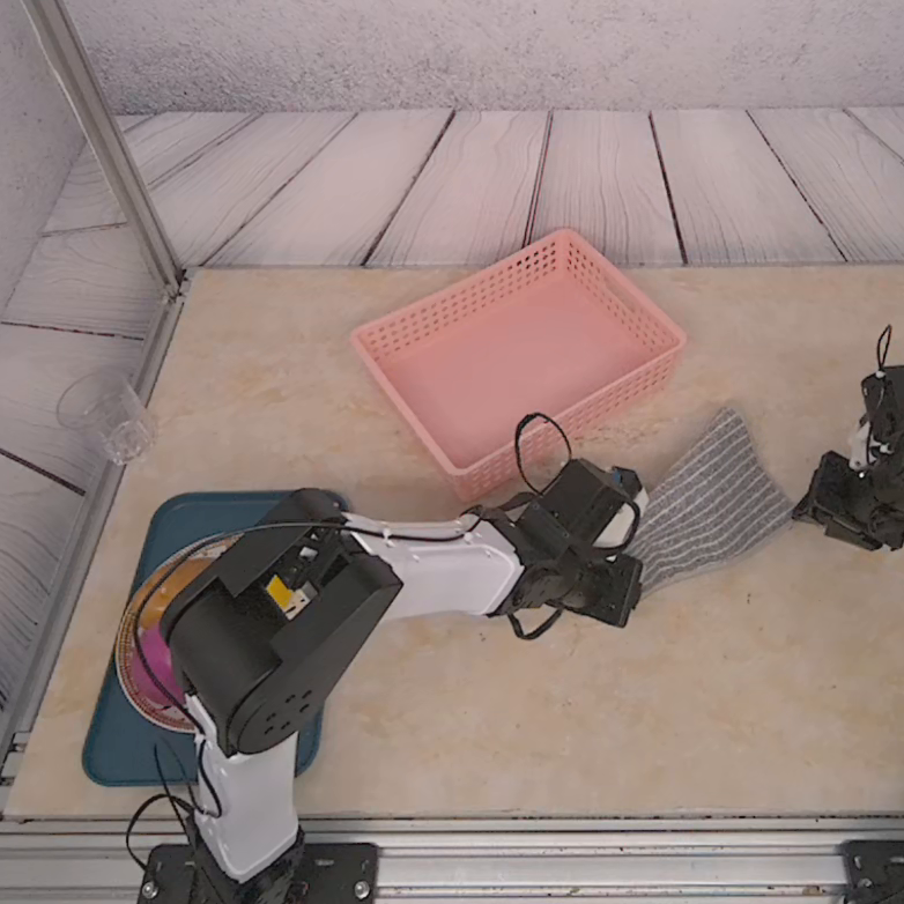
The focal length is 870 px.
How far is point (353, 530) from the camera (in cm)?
54.3
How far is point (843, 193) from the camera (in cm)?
117.8
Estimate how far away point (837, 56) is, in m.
1.026
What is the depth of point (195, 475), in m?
1.030
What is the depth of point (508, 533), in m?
0.703
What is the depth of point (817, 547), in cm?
95.3
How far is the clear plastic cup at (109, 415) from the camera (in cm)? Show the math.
True size ≈ 11.9 cm
Endpoints: (67, 383), (151, 447)
Size in pixels = √((151 - 67)² + (447 - 383)²) = 106 px
Distance = focal length · true size / size in pixels = 870 · 11.9 / 106 = 97.7 cm
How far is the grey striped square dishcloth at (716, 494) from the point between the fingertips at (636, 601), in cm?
14.1
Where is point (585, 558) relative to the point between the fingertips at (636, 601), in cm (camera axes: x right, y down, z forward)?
-6.0, -7.3, -10.9
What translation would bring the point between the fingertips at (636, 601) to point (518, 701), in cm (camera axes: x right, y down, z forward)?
-12.2, 7.9, -5.9
